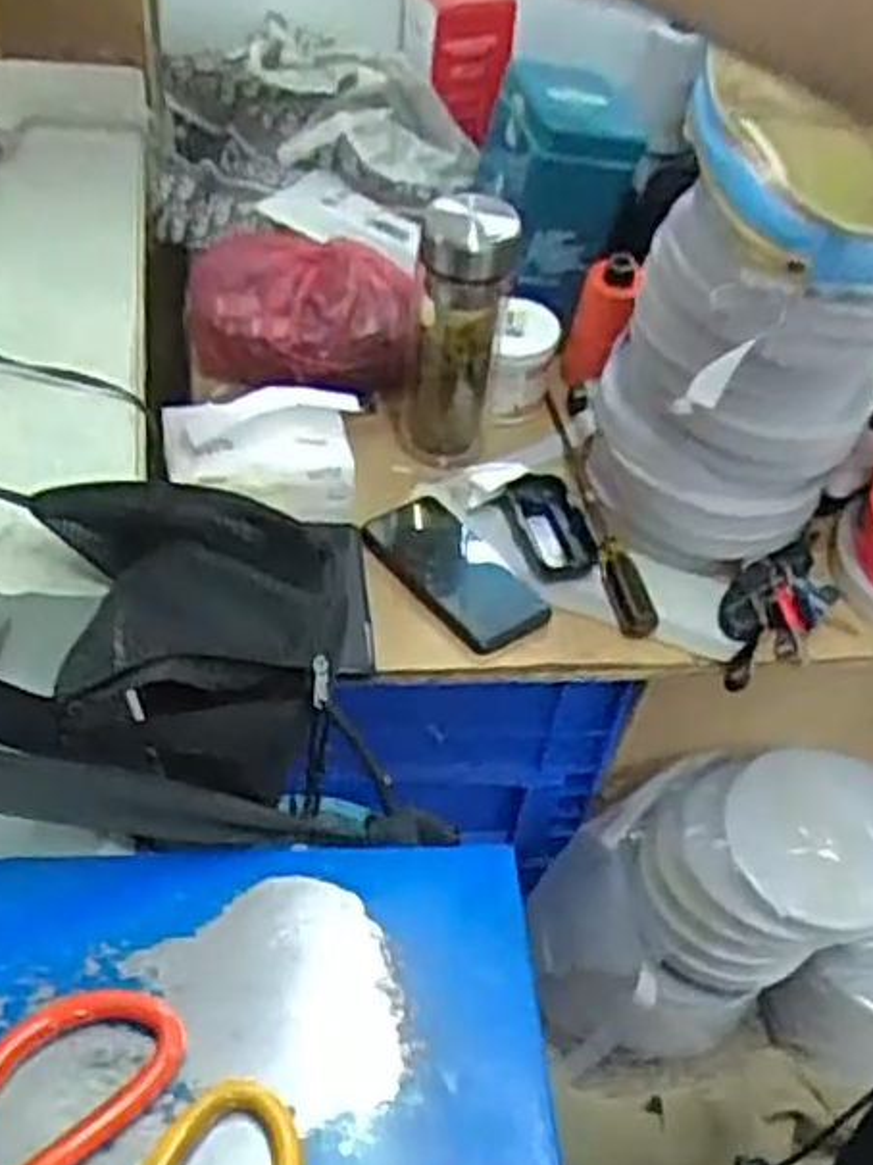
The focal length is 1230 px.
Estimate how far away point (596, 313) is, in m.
1.128
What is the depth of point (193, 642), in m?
0.509
